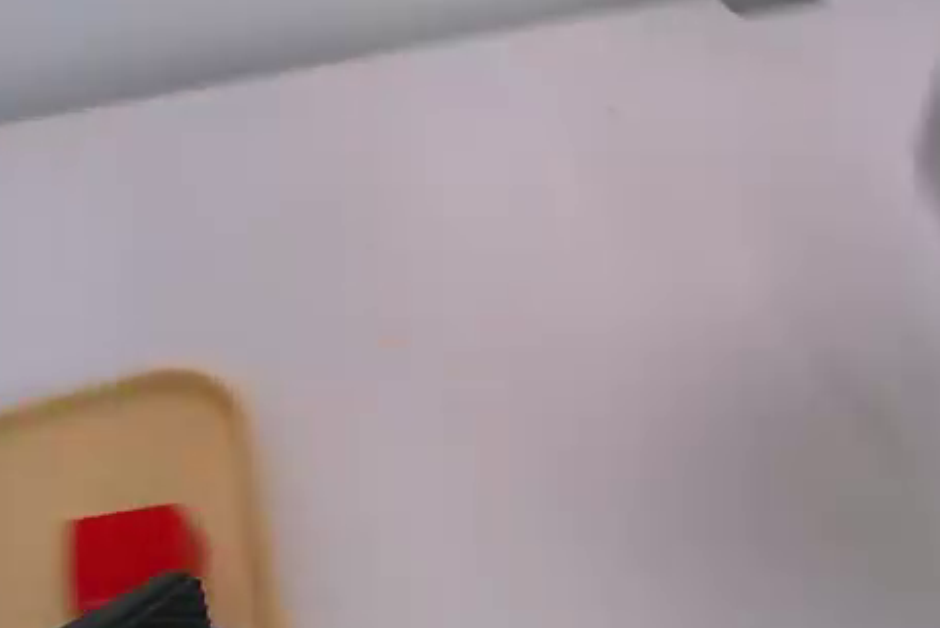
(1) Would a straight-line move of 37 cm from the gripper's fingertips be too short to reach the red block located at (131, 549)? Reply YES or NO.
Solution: NO
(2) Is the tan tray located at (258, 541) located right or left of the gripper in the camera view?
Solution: left
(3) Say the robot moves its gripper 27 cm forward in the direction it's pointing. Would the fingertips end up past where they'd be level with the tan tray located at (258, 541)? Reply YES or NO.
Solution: YES
